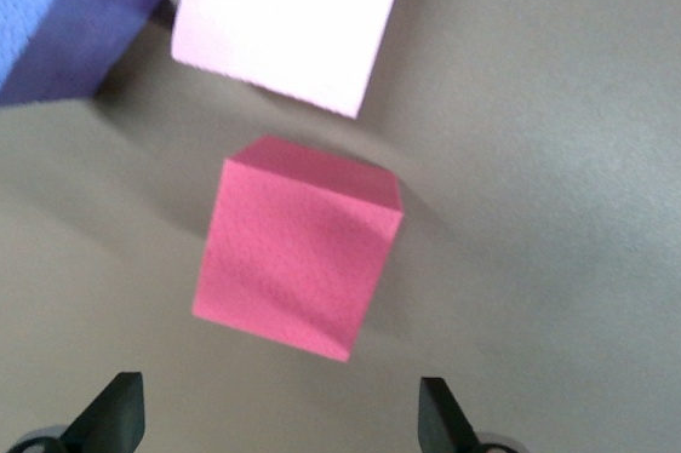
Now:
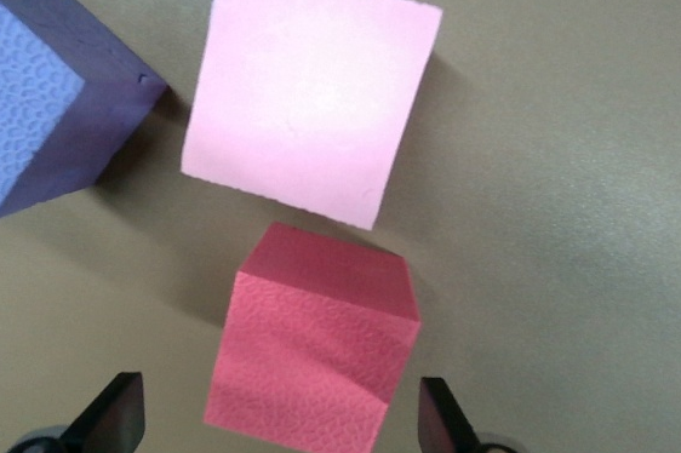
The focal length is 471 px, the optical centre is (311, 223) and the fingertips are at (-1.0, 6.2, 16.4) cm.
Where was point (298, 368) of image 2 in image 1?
[282, 259]
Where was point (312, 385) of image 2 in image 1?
[295, 276]
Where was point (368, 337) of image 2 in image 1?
[352, 228]
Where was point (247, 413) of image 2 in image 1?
[233, 305]
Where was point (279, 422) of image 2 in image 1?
[263, 313]
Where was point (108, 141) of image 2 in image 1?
[104, 44]
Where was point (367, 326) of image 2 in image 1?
[351, 217]
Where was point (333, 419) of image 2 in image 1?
[316, 311]
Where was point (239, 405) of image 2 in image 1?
[225, 296]
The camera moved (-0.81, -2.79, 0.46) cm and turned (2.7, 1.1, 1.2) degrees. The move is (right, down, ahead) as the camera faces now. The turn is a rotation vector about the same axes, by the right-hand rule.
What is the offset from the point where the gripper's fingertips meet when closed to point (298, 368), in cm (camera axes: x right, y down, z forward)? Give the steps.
Match in image 1: (282, 259)
Lens distortion: small
With the camera's turn undone = (282, 259) rotated by (-2.7, -1.1, -1.2) degrees = (274, 282)
Shift in y = 282 − 368 = -86 px
Pixels from centre = 282 − 223 = 59 px
Depth = (focal length × move down − pixels from centre × move ahead) ÷ shift = (471 × (-2.79) − 59 × 0.46) ÷ (-86) = (-1314.09 − 27.14) ÷ (-86) = -1341.23 ÷ (-86) = 15.6 cm
Right of the camera = (x − centre x) × depth ÷ focal length = (298 − 311) × 15.6 ÷ 471 = -0.4 cm
Down from the camera = (y − centre y) × depth ÷ focal length = (368 − 223) × 15.6 ÷ 471 = 4.8 cm
From the fingertips = (right, down, depth) − fingertips = (-0.4, 4.8, 15.6) − (-1.0, 6.2, 16.4) = (0.6, -1.4, -0.8) cm
Between the fingers? maybe
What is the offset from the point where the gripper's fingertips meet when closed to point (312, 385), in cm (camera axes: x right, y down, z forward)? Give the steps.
Match in image 1: (295, 276)
Lens distortion: small
With the camera's turn undone = (295, 276) rotated by (-2.7, -1.1, -1.2) degrees = (287, 299)
Shift in y = 299 − 385 = -86 px
Pixels from centre = 299 − 223 = 76 px
Depth = (focal length × move down − pixels from centre × move ahead) ÷ shift = (471 × (-2.79) − 76 × 0.46) ÷ (-86) = (-1314.09 − 34.96) ÷ (-86) = -1349.05 ÷ (-86) = 15.7 cm
Right of the camera = (x − centre x) × depth ÷ focal length = (312 − 311) × 15.7 ÷ 471 = 0.0 cm
Down from the camera = (y − centre y) × depth ÷ focal length = (385 − 223) × 15.7 ÷ 471 = 5.4 cm
From the fingertips = (right, down, depth) − fingertips = (0.0, 5.4, 15.7) − (-1.0, 6.2, 16.4) = (1.0, -0.8, -0.7) cm
Between the fingers? yes
